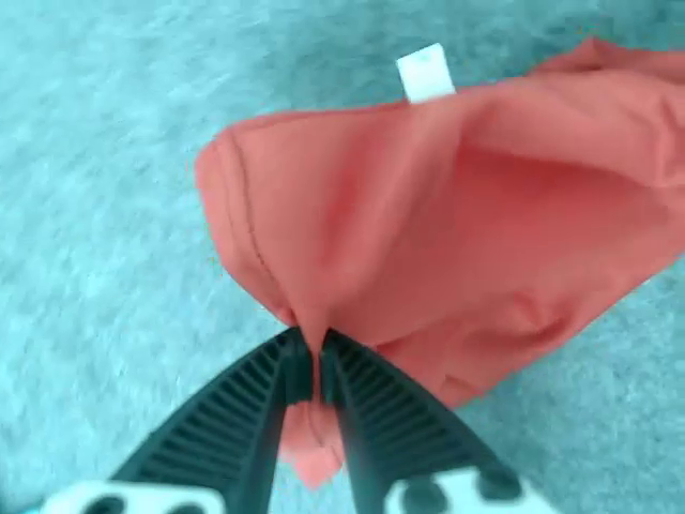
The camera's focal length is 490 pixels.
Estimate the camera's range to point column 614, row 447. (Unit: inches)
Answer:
10.1
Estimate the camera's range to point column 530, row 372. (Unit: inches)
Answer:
9.6
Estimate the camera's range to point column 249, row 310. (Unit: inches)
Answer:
9.9
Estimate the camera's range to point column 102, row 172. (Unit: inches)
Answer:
9.3
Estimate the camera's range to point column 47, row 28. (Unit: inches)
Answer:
8.6
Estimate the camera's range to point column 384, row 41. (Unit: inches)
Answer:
8.2
